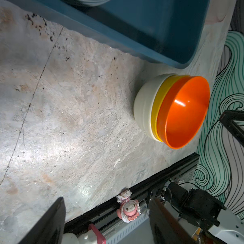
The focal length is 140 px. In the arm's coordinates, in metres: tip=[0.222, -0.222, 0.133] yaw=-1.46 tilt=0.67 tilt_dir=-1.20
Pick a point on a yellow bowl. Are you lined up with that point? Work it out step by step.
Yellow bowl: at (160, 99)
Spot straight below the gripper: (48, 141)
Gap right in the picture ≈ 0.144 m
Gap up in the picture ≈ 0.050 m
Picture right, in the arm's axes = (cos(yaw), sin(yaw)) = (cos(-1.46), sin(-1.46)) = (0.111, -0.994)
Picture up, in the arm's axes = (-sin(yaw), cos(yaw)) = (0.994, 0.111)
Move = gap right × picture right + gap up × picture up = 0.144 × (0.111, -0.994) + 0.050 × (0.994, 0.111) = (0.066, -0.138) m
Goal = tip + move = (0.222, -0.222) + (0.066, -0.138) = (0.288, -0.360) m
Distance to move = √(0.066² + (-0.138)²) = 0.153 m
Lined up (within 0.02 m)? 0.153 ≥ 0.02, so no
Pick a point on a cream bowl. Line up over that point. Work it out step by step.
Cream bowl: at (143, 106)
Spot straight below the gripper: (48, 141)
Gap right in the picture ≈ 0.140 m
Gap up in the picture ≈ 0.038 m
Picture right, in the arm's axes = (cos(yaw), sin(yaw)) = (cos(-1.46), sin(-1.46)) = (0.111, -0.994)
Picture up, in the arm's axes = (-sin(yaw), cos(yaw)) = (0.994, 0.111)
Move = gap right × picture right + gap up × picture up = 0.140 × (0.111, -0.994) + 0.038 × (0.994, 0.111) = (0.053, -0.135) m
Goal = tip + move = (0.222, -0.222) + (0.053, -0.135) = (0.275, -0.357) m
Distance to move = √(0.053² + (-0.135)²) = 0.145 m
Lined up already (within 0.02 m)? 0.145 ≥ 0.02, so no
